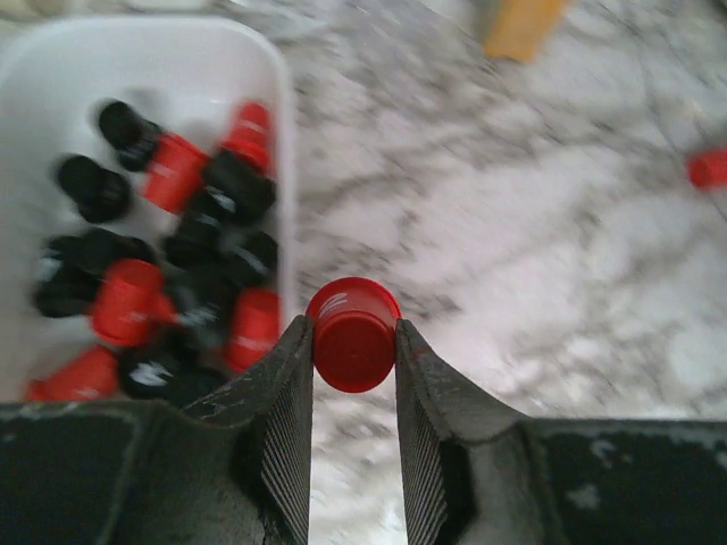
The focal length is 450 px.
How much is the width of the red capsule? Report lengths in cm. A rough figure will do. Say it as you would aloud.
Two centimetres
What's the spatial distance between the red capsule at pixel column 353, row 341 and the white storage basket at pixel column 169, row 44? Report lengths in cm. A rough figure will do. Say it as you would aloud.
Twenty-four centimetres
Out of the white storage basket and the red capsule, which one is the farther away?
The white storage basket
